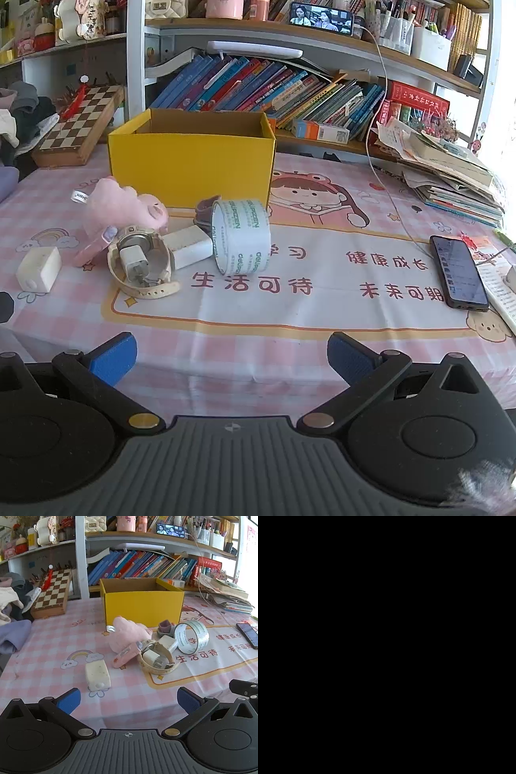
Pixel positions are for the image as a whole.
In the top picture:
What's the depth of the black phone at (x=458, y=273) in this frame?
1) 121 millimeters
2) 255 millimeters
3) 370 millimeters
4) 176 millimeters
3) 370 millimeters
Would point (x=349, y=131) be farther from the viewpoint than point (x=144, y=324)?
1) Yes
2) No
1) Yes
In this photo, does point (x=405, y=296) lie less than 200 millimeters from the point the shot was taken from?
1) No
2) Yes
1) No
